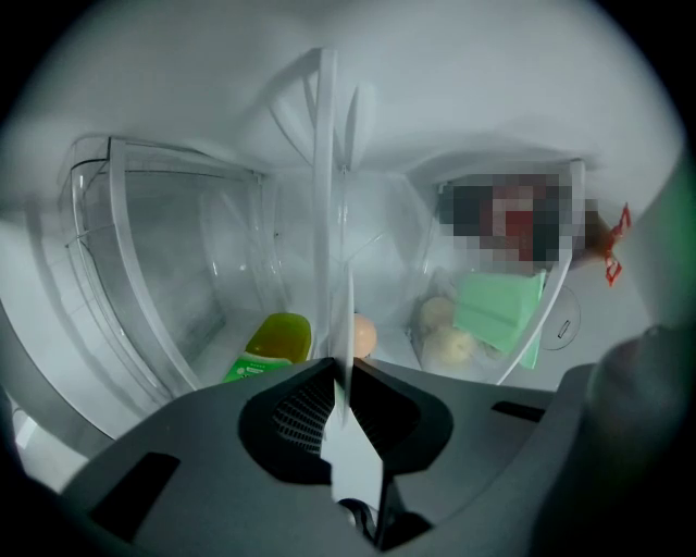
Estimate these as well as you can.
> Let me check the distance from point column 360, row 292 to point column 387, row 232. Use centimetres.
Close to 15.2 centimetres.
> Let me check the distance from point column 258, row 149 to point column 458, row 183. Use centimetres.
Close to 30.7 centimetres.
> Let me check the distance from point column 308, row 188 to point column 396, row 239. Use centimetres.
Close to 21.1 centimetres.
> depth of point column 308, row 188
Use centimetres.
That's 30.0 centimetres.
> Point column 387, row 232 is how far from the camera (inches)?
Looks like 13.2 inches.
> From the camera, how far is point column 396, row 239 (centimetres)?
It's 34.0 centimetres away.
